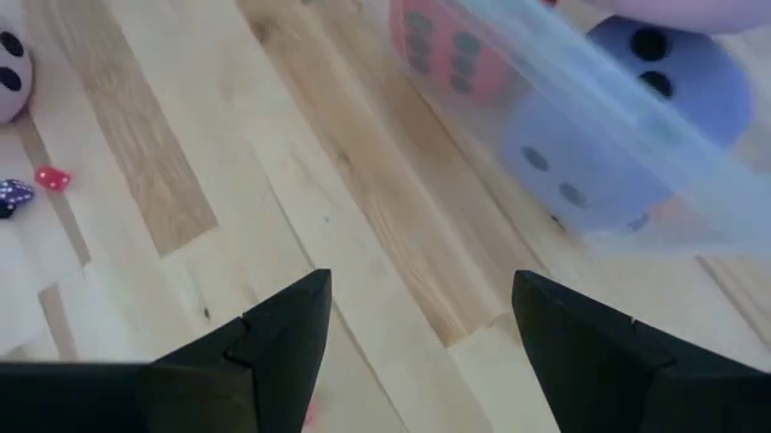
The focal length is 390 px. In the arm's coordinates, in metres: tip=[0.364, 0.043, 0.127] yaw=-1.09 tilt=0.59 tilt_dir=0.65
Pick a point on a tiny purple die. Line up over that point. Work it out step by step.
Tiny purple die: pixel (19, 196)
Going straight down, the gripper lands at: (428, 297)
Gap right in the picture ~ -0.286 m
Gap up in the picture ~ 0.069 m
Picture right, in the arm's axes = (cos(yaw), sin(yaw)) = (cos(-1.09), sin(-1.09)) = (0.462, -0.887)
Picture up, in the arm's axes = (-sin(yaw), cos(yaw)) = (0.887, 0.462)
Move = gap right * picture right + gap up * picture up = -0.286 * (0.462, -0.887) + 0.069 * (0.887, 0.462) = (-0.071, 0.286) m
New position = tip + move = (0.364, 0.043) + (-0.071, 0.286) = (0.293, 0.329) m
Distance to move = sqrt((-0.071)**2 + 0.286**2) = 0.295 m
Lined up before the move (within 0.02 m)? 0.295 >= 0.02, so no
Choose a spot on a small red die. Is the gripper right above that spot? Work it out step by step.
Small red die: pixel (52, 178)
Going straight down, the gripper lands at: (428, 297)
Gap right in the picture ~ -0.262 m
Gap up in the picture ~ 0.081 m
Picture right, in the arm's axes = (cos(yaw), sin(yaw)) = (cos(-1.09), sin(-1.09)) = (0.462, -0.887)
Picture up, in the arm's axes = (-sin(yaw), cos(yaw)) = (0.887, 0.462)
Move = gap right * picture right + gap up * picture up = -0.262 * (0.462, -0.887) + 0.081 * (0.887, 0.462) = (-0.049, 0.270) m
New position = tip + move = (0.364, 0.043) + (-0.049, 0.270) = (0.315, 0.313) m
Distance to move = sqrt((-0.049)**2 + 0.270**2) = 0.274 m
Lined up (within 0.02 m)? 0.274 >= 0.02, so no
